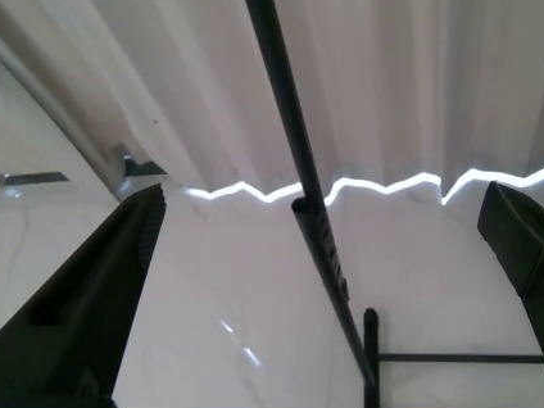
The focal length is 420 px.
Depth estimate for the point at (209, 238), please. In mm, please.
1390 mm
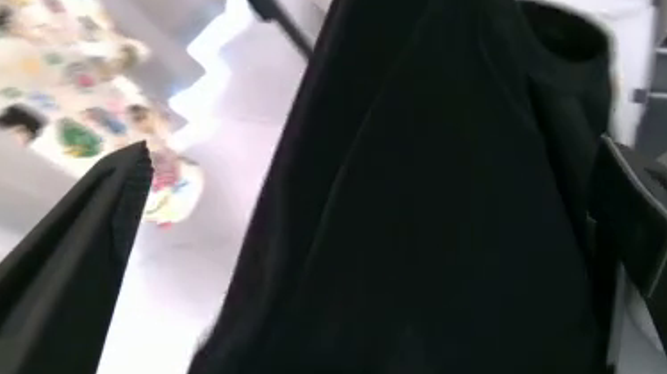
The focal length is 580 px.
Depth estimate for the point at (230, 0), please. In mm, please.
1670 mm
